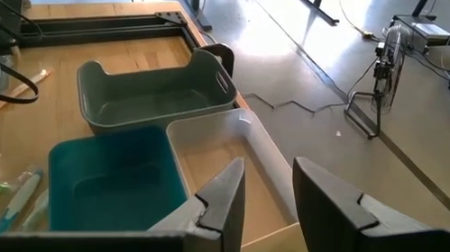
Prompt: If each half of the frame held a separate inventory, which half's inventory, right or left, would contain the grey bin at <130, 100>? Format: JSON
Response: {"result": "left"}

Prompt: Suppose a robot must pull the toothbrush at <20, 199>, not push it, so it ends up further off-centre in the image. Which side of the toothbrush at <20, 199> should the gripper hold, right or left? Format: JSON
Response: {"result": "left"}

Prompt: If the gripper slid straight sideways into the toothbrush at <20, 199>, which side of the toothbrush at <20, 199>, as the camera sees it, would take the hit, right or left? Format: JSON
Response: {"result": "right"}

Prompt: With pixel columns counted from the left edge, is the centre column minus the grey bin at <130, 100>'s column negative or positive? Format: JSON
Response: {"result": "positive"}

